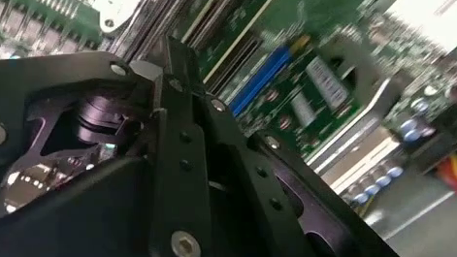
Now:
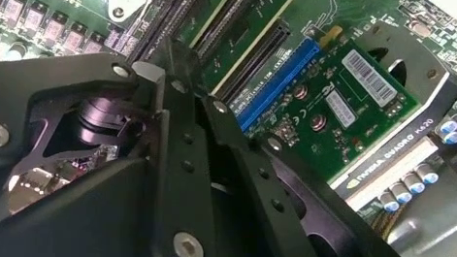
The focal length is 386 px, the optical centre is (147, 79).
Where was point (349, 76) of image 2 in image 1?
[312, 80]
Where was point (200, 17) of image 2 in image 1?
[182, 28]
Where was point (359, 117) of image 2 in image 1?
[317, 117]
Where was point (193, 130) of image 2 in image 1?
on the gripper
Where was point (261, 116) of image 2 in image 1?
[239, 116]
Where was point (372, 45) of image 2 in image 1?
[332, 53]
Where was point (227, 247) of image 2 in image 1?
on the gripper
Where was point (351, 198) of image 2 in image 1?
hidden
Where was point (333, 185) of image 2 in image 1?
hidden
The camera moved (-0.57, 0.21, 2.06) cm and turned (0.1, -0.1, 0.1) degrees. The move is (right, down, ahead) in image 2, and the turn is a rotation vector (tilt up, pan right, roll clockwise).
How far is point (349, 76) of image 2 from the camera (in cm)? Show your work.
Same point in image 1: (312, 80)
Lens distortion: small
With the camera's turn undone = (312, 80) rotated by (-0.1, 0.1, -0.1) degrees = (313, 80)
Parallax in x = 313 − 349 = -36 px
Pixels from centre = 313 − 147 = 166 px
Depth = (focal length × move right − pixels from centre × move ahead) ÷ parallax = (386 × (-0.57) − 166 × 2.06) ÷ (-36) = (-220.02 − 341.96) ÷ (-36) = -561.98 ÷ (-36) = 15.6 cm
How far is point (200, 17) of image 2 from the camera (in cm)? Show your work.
Same point in image 1: (182, 28)
Lens distortion: small
With the camera's turn undone = (182, 28) rotated by (-0.1, 0.1, -0.1) degrees = (183, 29)
Parallax in x = 183 − 200 = -17 px
Pixels from centre = 183 − 147 = 36 px
Depth = (focal length × move right − pixels from centre × move ahead) ÷ parallax = (386 × (-0.57) − 36 × 2.06) ÷ (-17) = (-220.02 − 74.16) ÷ (-17) = -294.18 ÷ (-17) = 17.3 cm
